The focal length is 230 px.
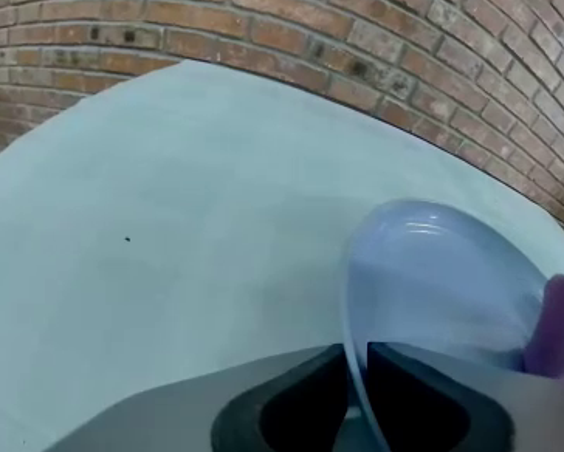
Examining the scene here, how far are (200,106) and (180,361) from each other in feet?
0.94

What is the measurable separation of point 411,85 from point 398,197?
33.3 centimetres

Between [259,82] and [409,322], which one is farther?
[259,82]

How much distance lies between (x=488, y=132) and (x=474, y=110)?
0.08 metres

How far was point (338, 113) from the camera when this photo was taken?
40.7 centimetres

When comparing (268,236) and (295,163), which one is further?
(295,163)

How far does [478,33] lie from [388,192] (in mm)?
448

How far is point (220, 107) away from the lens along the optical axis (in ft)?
0.97

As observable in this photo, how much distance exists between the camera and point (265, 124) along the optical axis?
0.29 meters

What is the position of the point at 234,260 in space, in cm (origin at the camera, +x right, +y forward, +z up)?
(-2.9, 14.8, -2.1)

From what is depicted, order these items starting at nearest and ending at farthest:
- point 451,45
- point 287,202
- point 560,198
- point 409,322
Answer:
point 409,322 < point 287,202 < point 451,45 < point 560,198

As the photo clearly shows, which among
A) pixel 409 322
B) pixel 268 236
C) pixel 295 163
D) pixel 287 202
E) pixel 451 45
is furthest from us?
pixel 451 45

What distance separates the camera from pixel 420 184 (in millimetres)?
291

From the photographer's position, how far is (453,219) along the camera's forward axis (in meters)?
0.17

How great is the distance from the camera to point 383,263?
5.48 inches

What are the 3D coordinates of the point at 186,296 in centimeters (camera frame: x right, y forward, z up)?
(-5.2, 12.5, -3.7)

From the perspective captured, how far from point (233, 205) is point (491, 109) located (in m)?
0.62

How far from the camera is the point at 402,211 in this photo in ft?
0.53

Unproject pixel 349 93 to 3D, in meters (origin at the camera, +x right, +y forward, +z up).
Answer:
(0.128, 0.440, 0.282)

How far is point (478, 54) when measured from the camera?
0.31 meters

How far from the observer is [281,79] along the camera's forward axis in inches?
17.53

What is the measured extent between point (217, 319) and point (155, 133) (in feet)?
0.63
